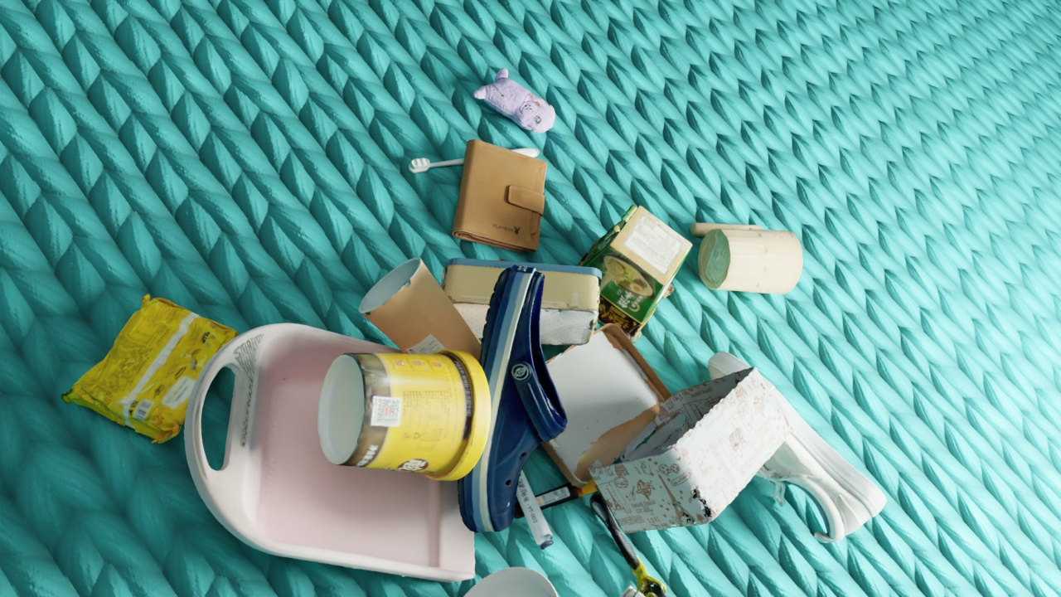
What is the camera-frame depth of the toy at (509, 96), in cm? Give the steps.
Edges: (490, 83), (548, 130)
Actual size parallel to the image plane ≈ 10.0 cm
Size in the image = sqrt((548 - 490)^2 + (130 - 83)^2) = 75 px
Focal length ≈ 760 px
Depth = focal length * actual size / size in the image = 760 * 10.0 / 75 = 101.3 cm
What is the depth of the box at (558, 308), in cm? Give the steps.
Edges: (441, 285), (599, 296)
Actual size parallel to the image plane ≈ 17.1 cm
Size in the image = sqrt((599 - 441)^2 + (296 - 285)^2) = 158 px
Depth = focal length * actual size / size in the image = 760 * 17.1 / 158 = 82.3 cm
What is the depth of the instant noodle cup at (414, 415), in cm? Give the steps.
Edges: (318, 415), (490, 415)
Actual size parallel to the image plane ≈ 15.0 cm
Size in the image = 490 - 318 = 172 px
Depth = focal length * actual size / size in the image = 760 * 15.0 / 172 = 66.3 cm
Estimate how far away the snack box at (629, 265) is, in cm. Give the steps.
Edges: (669, 226), (601, 321)
Actual size parallel to the image plane ≈ 13.8 cm
Size in the image = sqrt((669 - 601)^2 + (321 - 226)^2) = 117 px
Depth = focal length * actual size / size in the image = 760 * 13.8 / 117 = 89.6 cm
